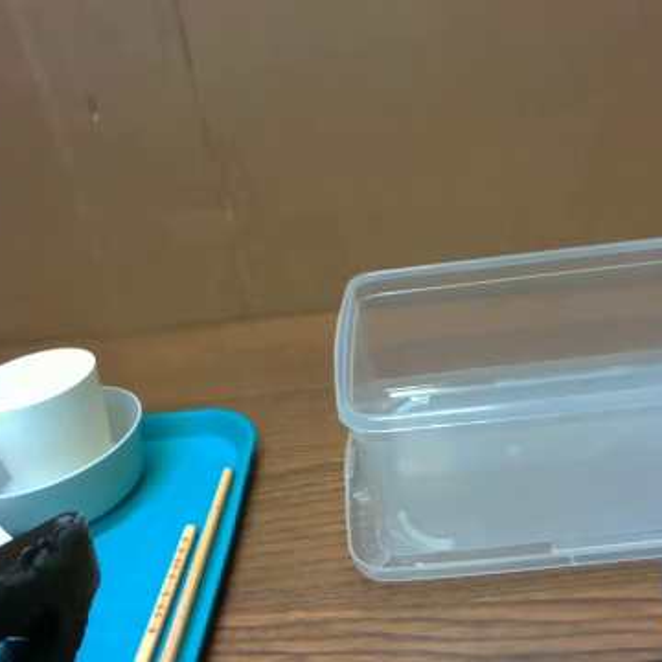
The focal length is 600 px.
the white bowl located at column 91, row 490 L/R - left
L/R of the wooden chopstick located at column 225, row 479 w.r.t. gripper - left
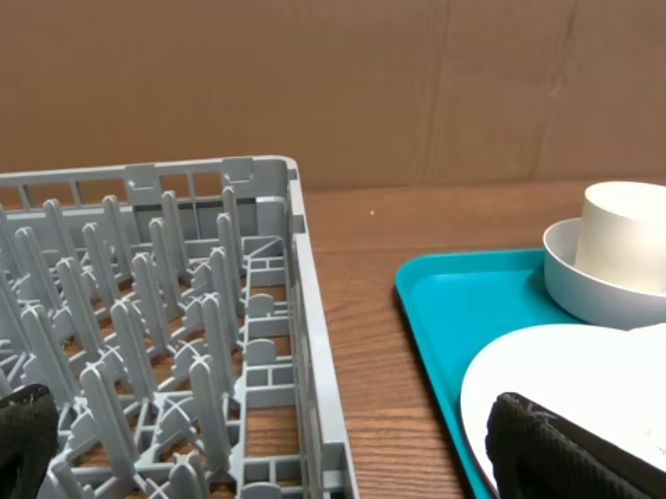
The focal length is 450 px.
the white bowl located at column 604, row 304 L/R - right
L/R of the white plate located at column 620, row 380 w.r.t. gripper - right
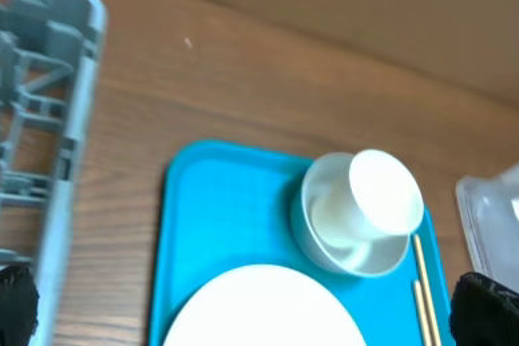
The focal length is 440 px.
the cup located at column 368, row 209 L/R - right
L/R of the white plate located at column 264, row 322 w.r.t. gripper - right
